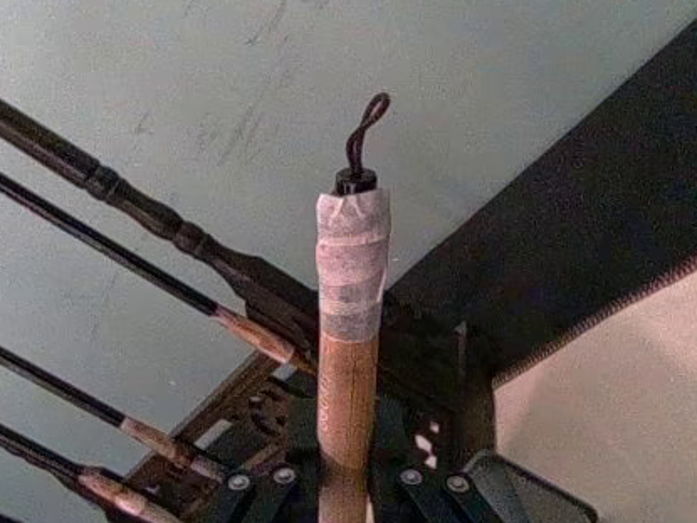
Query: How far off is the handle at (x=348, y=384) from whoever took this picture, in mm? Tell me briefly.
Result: Estimated at 140mm.
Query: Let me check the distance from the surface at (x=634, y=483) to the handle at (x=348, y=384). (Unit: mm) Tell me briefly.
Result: roughly 138mm
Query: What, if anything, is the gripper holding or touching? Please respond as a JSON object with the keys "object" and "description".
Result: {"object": "rod-like handle", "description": "tan, with a whitish wrapping near its end and a dark cord loop at the tip"}
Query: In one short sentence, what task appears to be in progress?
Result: A gripper appears to be handling a tan rod-like object, although the exact purpose is unclear.
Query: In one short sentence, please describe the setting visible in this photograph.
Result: The setting includes a pale, scuffed grey-green surface, a broad black strip, and several dark rods with tan sections on the left.
